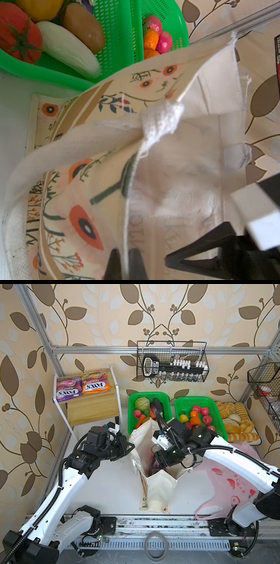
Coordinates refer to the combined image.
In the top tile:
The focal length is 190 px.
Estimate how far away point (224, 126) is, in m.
0.249
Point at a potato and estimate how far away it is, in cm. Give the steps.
Location: (84, 28)
Endpoints: (74, 35), (92, 14)
Size in the image = √((92 - 74)² + (35 - 14)²) = 28 px
Physical size ≈ 4.8 cm
Depth = focal length · physical size / size in the image = 190 · 4.8 / 28 = 32.6 cm
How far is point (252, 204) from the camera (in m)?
0.132
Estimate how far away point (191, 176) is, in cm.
28.7
